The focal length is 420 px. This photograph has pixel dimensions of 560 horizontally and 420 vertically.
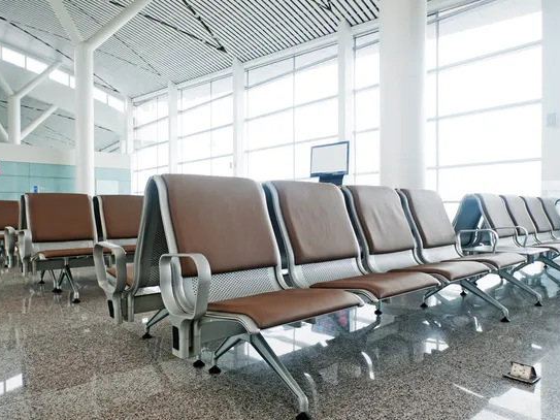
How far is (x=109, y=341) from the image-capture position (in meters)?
2.60

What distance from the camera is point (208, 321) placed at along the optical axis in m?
1.67

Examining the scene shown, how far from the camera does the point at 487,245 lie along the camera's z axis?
14.6ft

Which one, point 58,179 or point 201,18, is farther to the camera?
point 58,179

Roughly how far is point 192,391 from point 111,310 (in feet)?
2.35

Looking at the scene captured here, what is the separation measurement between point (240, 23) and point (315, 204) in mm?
10318

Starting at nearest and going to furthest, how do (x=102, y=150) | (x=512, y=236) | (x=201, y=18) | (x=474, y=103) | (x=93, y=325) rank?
(x=93, y=325)
(x=512, y=236)
(x=474, y=103)
(x=201, y=18)
(x=102, y=150)

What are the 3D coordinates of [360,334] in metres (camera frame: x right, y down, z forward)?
(0.52, 0.81, 2.72)

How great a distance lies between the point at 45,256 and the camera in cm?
370

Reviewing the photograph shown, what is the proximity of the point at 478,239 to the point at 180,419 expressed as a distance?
3781 millimetres

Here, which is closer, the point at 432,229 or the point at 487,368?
the point at 487,368

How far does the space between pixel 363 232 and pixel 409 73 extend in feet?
10.1

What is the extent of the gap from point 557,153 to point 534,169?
628 mm

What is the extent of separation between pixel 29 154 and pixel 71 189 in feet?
5.77

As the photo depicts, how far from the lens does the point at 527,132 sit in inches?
328

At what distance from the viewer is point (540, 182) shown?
7959 millimetres

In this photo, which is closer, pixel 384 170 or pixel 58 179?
pixel 384 170

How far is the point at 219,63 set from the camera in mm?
13963

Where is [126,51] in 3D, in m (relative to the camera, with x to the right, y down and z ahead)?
(-5.26, -5.43, 14.39)

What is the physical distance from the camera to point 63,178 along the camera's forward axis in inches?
552

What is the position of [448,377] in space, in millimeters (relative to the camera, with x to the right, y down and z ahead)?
(811, 806, 2026)

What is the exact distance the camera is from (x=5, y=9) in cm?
1346

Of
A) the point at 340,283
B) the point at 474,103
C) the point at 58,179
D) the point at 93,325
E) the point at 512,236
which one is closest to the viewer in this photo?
the point at 340,283
